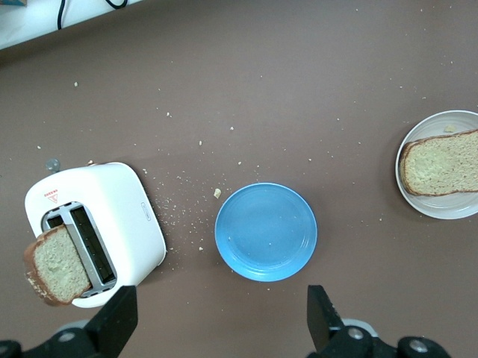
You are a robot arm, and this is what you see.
Robot hand: nearer to the blue plate @ 266,225 or to the toaster @ 100,201?
the toaster
